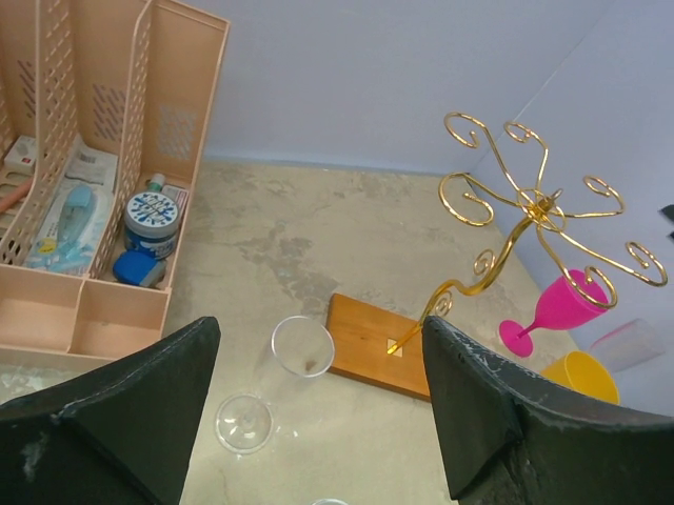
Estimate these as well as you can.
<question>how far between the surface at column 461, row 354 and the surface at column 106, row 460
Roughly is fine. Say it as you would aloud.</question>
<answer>Eighty-two millimetres.</answer>
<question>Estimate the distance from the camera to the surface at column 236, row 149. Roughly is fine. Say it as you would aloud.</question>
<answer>Seven hundred fifty-one millimetres.</answer>
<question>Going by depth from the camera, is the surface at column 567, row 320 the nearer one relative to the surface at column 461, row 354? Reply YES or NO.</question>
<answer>NO.</answer>
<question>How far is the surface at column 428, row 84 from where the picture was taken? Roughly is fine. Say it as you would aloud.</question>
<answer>Seven hundred eighty-seven millimetres.</answer>
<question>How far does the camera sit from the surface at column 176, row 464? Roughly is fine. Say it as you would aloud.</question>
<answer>One hundred ten millimetres.</answer>
